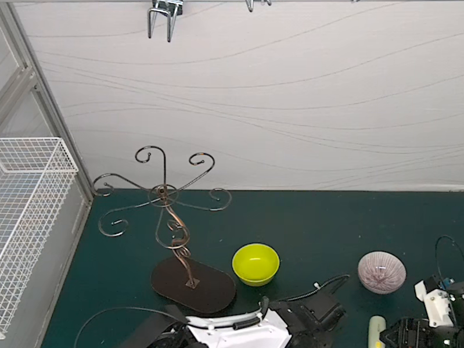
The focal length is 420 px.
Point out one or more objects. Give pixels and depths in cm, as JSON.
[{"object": "copper wire jewelry stand", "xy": [172, 279], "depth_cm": 101.9}, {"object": "pink striped bowl", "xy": [382, 273], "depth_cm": 104.6}, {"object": "lime green bowl", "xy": [256, 264], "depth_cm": 105.2}]
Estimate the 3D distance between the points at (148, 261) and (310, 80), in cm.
60.4
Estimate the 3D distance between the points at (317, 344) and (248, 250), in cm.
33.3
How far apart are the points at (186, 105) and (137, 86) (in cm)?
12.0
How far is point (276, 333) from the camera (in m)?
0.616
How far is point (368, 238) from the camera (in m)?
1.144
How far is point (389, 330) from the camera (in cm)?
76.3
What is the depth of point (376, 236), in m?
1.143
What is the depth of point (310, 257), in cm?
103.1
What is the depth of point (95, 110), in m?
1.051
